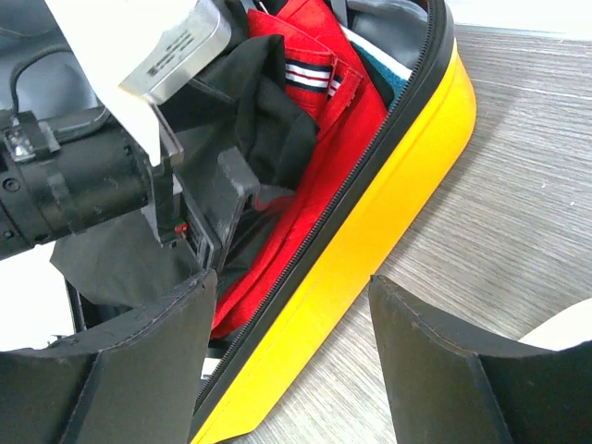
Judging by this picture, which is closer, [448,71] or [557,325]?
[557,325]

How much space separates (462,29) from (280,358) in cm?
30.7

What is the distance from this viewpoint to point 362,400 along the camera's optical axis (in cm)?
28.3

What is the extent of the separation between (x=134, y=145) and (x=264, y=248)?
0.156m

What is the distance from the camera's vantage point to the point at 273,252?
30.1 cm

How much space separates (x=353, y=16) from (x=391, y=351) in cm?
28.0

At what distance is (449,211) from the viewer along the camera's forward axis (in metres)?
0.276

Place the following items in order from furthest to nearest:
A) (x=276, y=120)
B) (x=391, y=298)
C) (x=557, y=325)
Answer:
(x=276, y=120), (x=557, y=325), (x=391, y=298)

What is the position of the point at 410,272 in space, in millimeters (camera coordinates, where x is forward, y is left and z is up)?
(283, -88, -40)

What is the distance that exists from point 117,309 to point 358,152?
0.973 feet

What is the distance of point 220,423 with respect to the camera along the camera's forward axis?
0.883ft

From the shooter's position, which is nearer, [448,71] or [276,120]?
[448,71]

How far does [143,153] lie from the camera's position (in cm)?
15.8

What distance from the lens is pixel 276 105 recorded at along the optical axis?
256 millimetres

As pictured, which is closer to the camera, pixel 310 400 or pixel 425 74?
pixel 425 74

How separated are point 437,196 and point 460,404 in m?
0.240

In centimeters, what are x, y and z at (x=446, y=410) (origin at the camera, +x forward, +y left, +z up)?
(7.1, -3.0, -3.8)

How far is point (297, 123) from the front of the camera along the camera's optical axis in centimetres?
25.1

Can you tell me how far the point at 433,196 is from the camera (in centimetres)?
28.7

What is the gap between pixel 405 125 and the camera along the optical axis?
19.8 cm

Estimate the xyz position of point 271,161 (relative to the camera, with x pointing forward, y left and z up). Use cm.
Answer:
(25.9, 1.9, 4.3)

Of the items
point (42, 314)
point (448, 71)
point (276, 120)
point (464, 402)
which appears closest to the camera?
point (464, 402)

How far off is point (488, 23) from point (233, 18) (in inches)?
8.23
